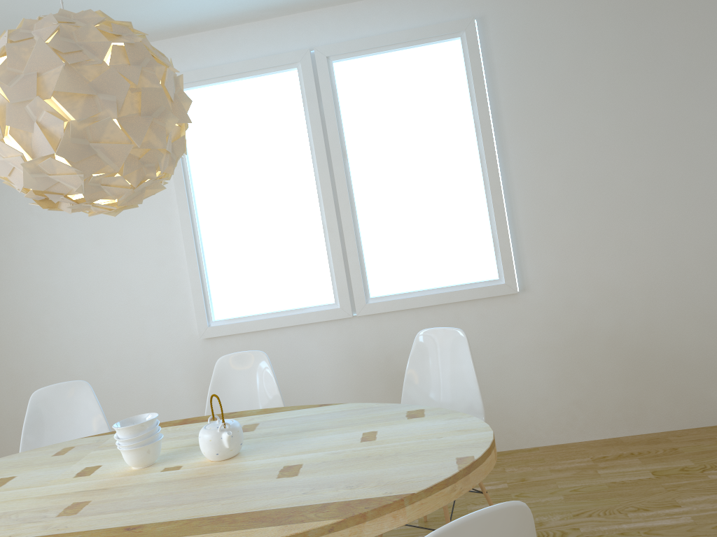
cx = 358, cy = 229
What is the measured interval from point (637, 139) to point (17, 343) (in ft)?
12.7

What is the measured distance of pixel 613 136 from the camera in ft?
11.4

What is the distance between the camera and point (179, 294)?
12.3 ft

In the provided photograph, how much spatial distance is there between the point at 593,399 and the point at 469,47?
2117 millimetres

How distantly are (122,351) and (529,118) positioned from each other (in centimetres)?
279

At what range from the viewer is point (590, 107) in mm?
3478

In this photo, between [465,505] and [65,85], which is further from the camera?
[465,505]

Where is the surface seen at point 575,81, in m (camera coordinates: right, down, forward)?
(1.22, -0.83, 3.48)

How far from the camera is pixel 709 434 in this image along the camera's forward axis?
3.35 m

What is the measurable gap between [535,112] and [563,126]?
170 millimetres

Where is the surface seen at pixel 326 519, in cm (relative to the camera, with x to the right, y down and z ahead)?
(-8, 71, 151)

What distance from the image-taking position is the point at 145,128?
1.79 metres

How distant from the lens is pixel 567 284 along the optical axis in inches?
138

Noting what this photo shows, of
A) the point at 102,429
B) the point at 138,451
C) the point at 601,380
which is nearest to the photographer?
the point at 138,451

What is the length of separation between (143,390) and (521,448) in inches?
89.4

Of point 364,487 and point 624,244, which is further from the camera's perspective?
point 624,244

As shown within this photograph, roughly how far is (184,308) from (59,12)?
87.1 inches

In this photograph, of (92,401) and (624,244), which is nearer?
(92,401)

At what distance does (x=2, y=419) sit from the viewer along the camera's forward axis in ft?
12.7

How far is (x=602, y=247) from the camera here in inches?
137

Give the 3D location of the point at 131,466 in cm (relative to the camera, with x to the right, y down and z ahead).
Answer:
(-77, 80, 209)

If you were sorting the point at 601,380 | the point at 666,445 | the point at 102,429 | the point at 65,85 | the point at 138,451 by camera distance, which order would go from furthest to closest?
the point at 601,380, the point at 666,445, the point at 102,429, the point at 138,451, the point at 65,85

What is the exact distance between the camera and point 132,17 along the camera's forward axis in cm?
330
